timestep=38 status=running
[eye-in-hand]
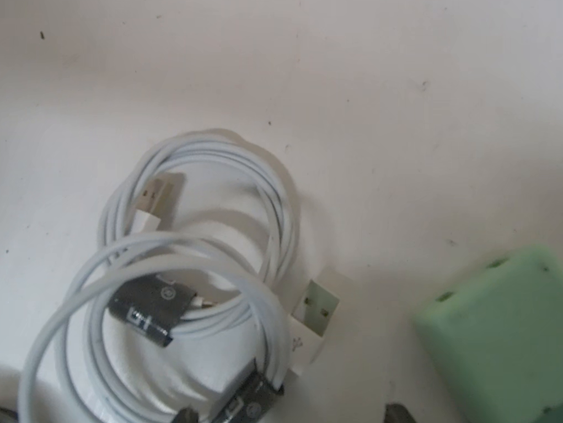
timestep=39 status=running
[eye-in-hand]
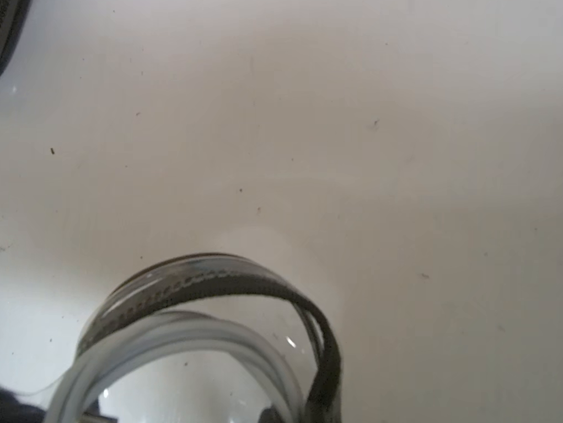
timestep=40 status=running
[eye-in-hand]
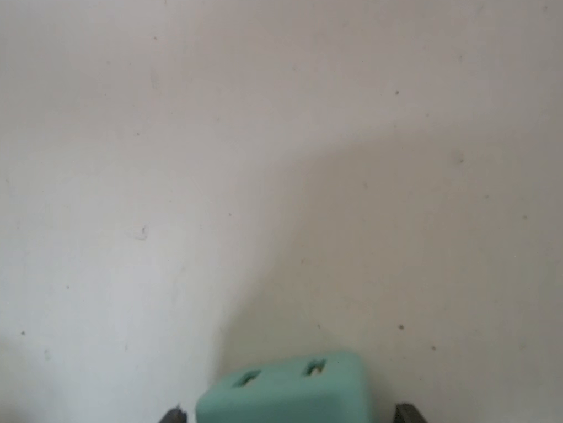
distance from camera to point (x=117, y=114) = 12.6cm
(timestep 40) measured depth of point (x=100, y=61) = 12.9cm
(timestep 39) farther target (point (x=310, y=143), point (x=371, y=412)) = Point (x=310, y=143)
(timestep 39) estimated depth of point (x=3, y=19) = 19.7cm
